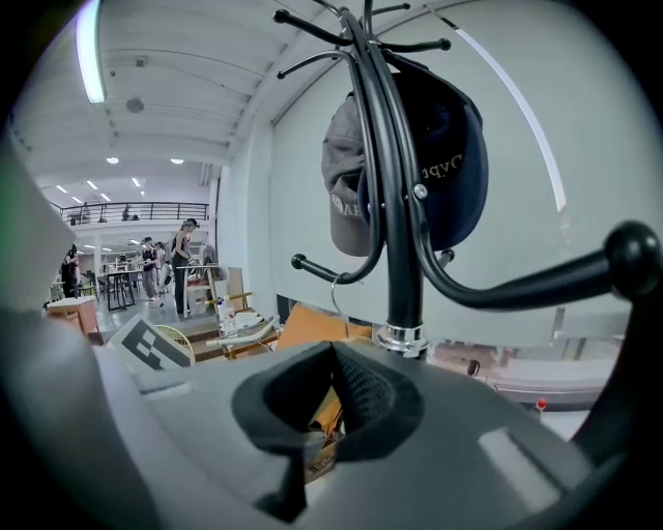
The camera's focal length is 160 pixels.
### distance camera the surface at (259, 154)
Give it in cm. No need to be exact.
127 cm.

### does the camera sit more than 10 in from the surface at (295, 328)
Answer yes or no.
Yes.

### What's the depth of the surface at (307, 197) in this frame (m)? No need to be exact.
0.95 m.

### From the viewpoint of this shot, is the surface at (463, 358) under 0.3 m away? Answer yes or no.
No.

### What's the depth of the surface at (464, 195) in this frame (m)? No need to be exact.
0.09 m.

